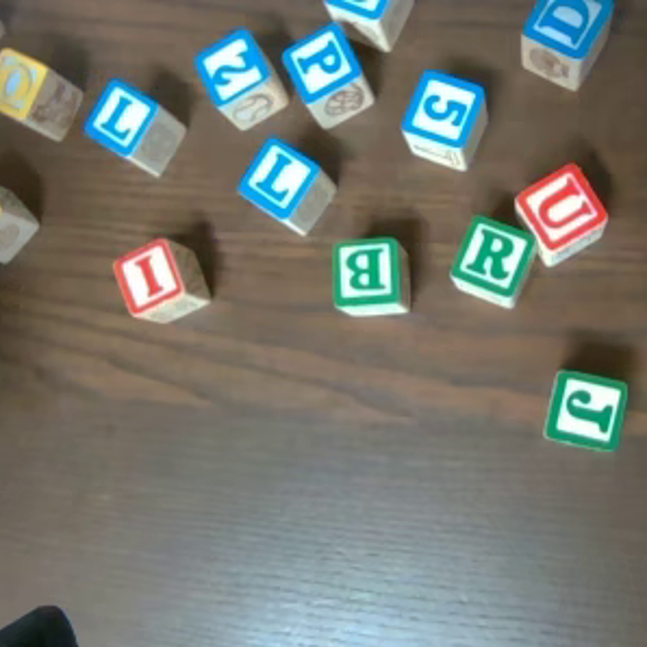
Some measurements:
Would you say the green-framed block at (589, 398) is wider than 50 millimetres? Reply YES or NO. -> NO
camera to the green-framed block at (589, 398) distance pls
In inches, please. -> It's 11.8 inches away.
